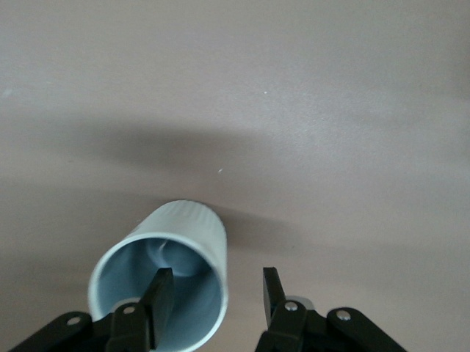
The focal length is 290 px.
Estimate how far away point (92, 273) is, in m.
0.265
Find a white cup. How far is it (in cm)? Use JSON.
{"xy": [181, 237], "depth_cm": 17.0}
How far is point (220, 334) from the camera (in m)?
0.275
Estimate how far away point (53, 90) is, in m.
0.237
